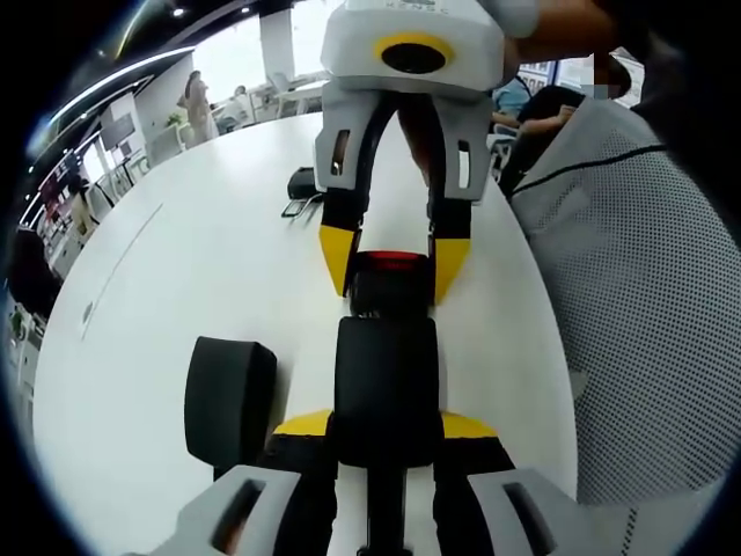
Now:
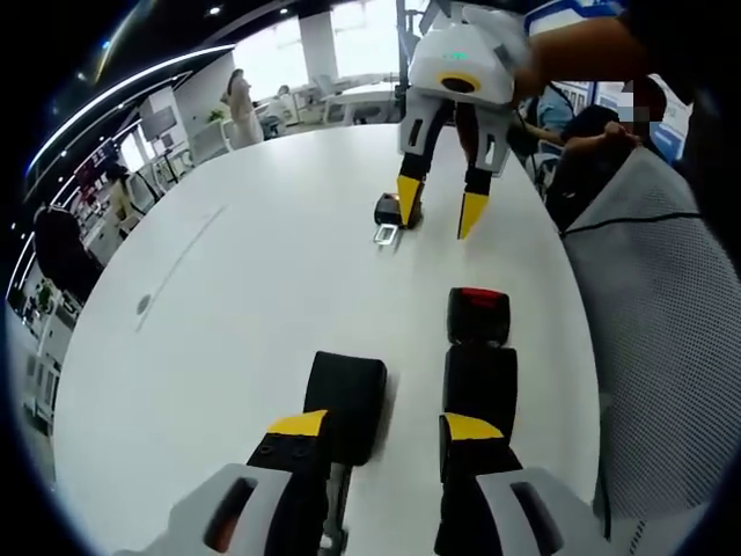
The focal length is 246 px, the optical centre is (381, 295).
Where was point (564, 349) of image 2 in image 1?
[516, 319]
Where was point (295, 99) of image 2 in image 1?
[252, 99]
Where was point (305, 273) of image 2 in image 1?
[214, 258]
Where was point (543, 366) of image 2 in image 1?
[488, 342]
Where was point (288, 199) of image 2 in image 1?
[215, 189]
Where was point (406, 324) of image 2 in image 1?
[308, 301]
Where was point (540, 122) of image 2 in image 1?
[496, 106]
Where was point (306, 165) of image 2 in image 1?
[239, 155]
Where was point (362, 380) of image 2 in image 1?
[240, 365]
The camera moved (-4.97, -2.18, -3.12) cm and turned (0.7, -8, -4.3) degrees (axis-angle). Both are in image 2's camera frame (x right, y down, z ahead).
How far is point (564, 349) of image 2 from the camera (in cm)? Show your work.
In image 1: (516, 319)
Lens distortion: too large to triangulate
Depth by eye ~ 17.6 cm
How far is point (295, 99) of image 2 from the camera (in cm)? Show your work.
In image 1: (252, 99)
Lens distortion: too large to triangulate
Depth by eye ~ 268.7 cm
